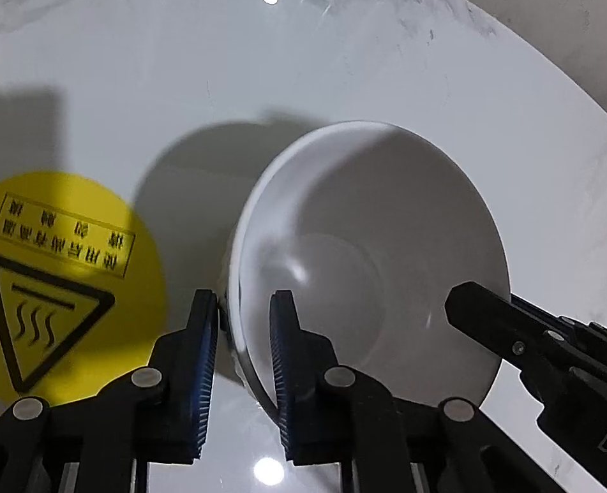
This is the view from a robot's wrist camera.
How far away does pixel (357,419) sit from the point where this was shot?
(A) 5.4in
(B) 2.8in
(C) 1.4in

B

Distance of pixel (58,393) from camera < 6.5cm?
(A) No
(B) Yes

A

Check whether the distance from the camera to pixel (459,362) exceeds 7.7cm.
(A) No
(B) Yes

B

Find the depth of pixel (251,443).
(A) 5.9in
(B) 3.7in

A

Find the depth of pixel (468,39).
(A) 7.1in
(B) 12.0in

B

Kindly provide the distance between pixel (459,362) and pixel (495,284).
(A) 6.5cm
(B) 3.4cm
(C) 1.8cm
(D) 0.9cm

B

